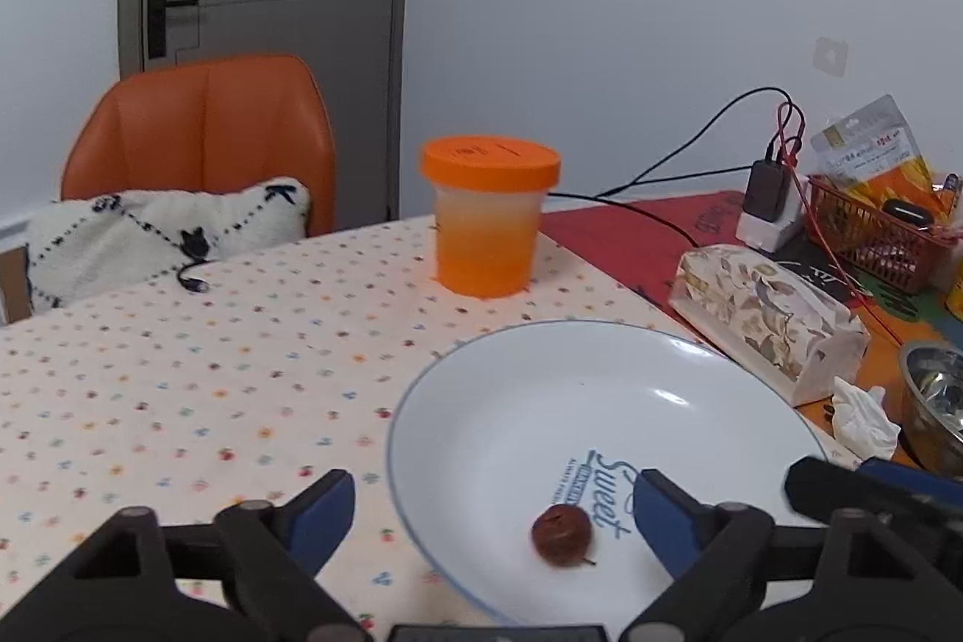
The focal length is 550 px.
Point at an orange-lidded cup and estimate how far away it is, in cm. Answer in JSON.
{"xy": [488, 218], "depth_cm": 37.4}
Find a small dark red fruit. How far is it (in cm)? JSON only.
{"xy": [561, 535], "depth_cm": 20.4}
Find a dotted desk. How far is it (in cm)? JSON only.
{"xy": [135, 373], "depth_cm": 29.9}
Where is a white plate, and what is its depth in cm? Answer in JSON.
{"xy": [503, 387], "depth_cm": 28.5}
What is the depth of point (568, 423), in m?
0.29
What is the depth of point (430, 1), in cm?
135.1
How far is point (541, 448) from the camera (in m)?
0.27
